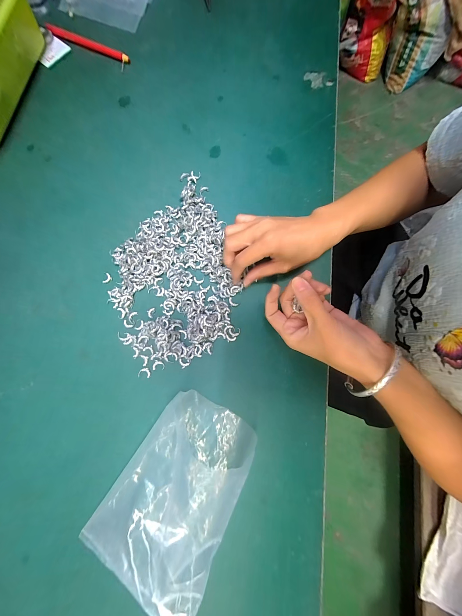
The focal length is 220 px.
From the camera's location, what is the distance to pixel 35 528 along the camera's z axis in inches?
9.49

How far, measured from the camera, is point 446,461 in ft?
0.712

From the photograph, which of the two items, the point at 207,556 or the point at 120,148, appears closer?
the point at 207,556

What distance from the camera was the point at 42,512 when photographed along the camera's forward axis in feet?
0.806

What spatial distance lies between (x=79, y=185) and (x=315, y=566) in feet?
1.870

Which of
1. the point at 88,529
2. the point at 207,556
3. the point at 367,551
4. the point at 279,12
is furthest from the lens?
the point at 367,551

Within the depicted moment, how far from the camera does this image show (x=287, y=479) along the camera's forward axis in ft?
0.823

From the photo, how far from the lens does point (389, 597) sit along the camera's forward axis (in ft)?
2.641

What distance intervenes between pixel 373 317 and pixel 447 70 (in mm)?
1889

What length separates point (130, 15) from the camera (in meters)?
0.385

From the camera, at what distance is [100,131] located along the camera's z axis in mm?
339

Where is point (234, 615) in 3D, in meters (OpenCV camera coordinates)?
(0.004, 0.330, 0.232)

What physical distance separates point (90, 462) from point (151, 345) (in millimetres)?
152

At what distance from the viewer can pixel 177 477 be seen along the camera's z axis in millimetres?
251

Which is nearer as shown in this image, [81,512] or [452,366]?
[452,366]

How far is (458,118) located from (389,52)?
1.634m

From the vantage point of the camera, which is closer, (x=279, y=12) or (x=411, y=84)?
(x=279, y=12)

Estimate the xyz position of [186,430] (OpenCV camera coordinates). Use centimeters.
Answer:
(-5.2, 14.4, 25.6)

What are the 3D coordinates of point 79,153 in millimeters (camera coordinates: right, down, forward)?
(-234, -239, 335)

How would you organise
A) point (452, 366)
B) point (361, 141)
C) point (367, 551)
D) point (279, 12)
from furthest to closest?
point (361, 141)
point (367, 551)
point (279, 12)
point (452, 366)

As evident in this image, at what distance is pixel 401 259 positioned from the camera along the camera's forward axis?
26.2cm

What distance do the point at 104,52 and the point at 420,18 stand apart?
5.252 ft

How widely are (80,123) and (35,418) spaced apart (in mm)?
435
